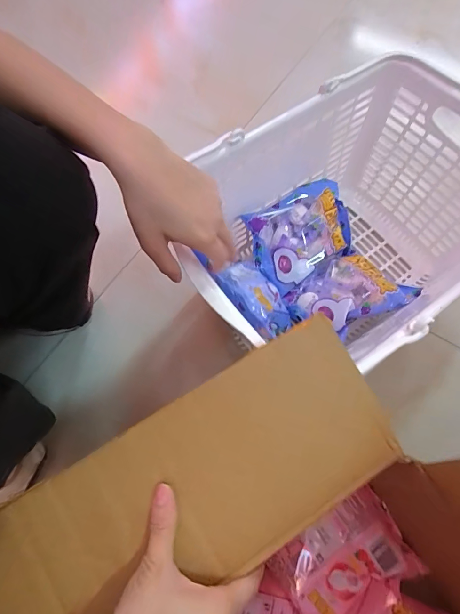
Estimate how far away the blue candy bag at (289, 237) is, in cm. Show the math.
Opposite edges: (253, 259), (347, 212)
True span ~ 17.3 cm
Span in the image = sqrt((347 - 253)**2 + (259 - 212)**2) = 105 px
Focal length ~ 340 px
Depth = focal length * true span / span in the image = 340 * 17.3 / 105 = 56.0 cm
